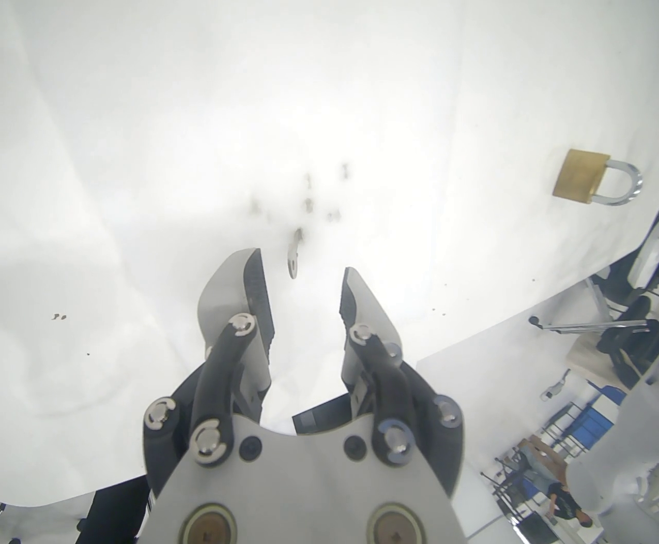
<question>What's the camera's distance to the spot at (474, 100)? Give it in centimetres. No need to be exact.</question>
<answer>16</answer>
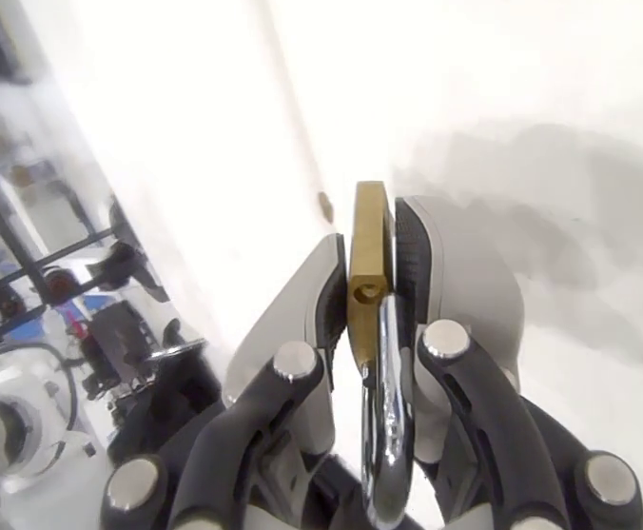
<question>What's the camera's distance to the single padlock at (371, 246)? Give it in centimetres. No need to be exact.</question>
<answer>11</answer>
